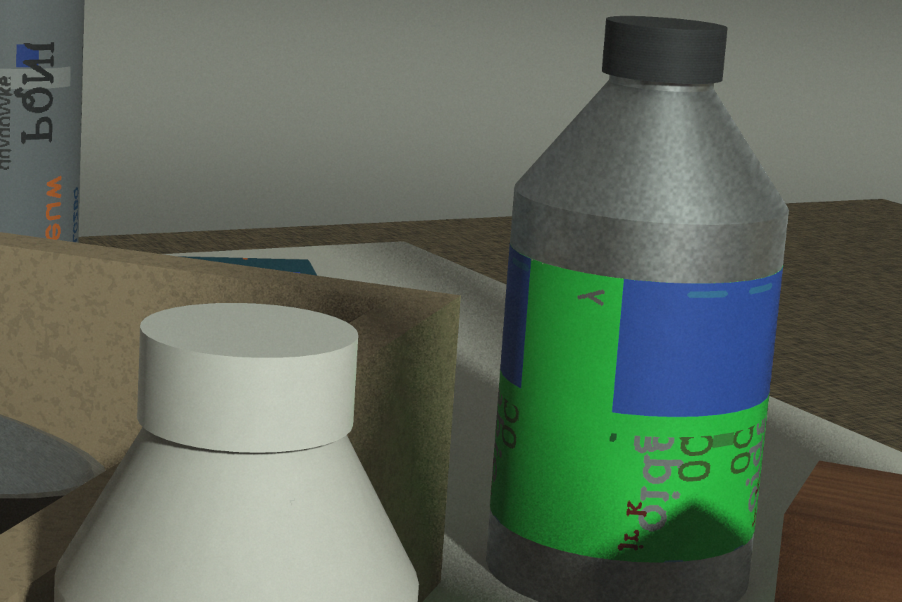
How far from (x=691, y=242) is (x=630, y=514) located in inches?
2.70

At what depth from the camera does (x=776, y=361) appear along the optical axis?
14.281ft

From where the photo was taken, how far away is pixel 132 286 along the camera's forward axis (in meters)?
0.50

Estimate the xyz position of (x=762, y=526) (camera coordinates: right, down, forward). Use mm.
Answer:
(88, 64, 568)

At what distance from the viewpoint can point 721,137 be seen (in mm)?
486

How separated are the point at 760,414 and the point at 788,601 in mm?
103

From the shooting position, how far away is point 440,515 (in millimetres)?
502

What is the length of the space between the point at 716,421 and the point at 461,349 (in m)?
0.26

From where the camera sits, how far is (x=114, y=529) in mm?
271

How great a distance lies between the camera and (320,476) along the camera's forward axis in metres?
0.27

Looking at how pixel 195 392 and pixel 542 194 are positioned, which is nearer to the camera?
pixel 195 392

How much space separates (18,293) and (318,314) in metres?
0.24

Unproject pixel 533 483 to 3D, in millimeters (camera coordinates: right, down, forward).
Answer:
(20, 45, 498)

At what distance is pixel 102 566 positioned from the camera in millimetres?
269

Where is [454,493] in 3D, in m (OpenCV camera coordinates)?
(0.001, 0.056, 0.578)

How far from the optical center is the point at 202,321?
0.917ft

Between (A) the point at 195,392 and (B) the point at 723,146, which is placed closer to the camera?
(A) the point at 195,392

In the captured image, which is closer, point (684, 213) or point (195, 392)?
point (195, 392)

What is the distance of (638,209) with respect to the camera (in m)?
0.47

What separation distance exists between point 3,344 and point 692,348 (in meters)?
0.18
